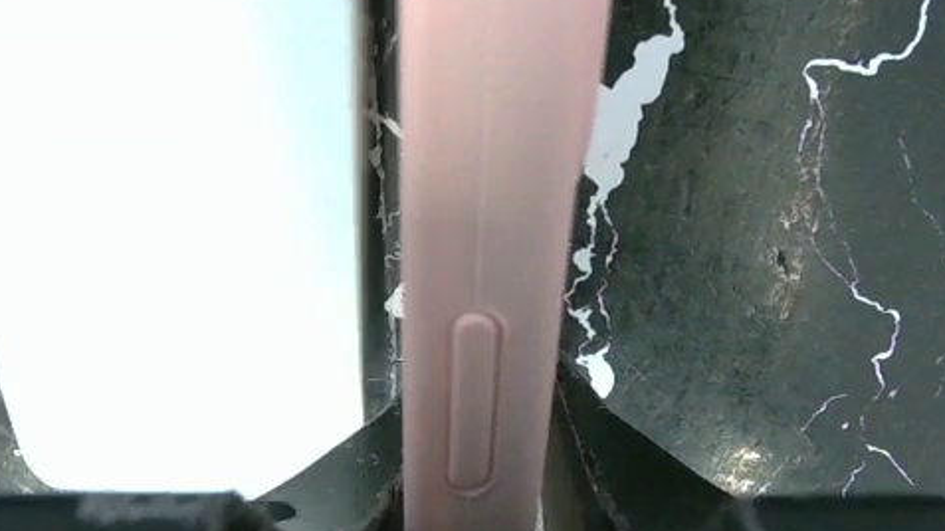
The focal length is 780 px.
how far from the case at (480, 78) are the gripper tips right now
approximately 4.3 inches
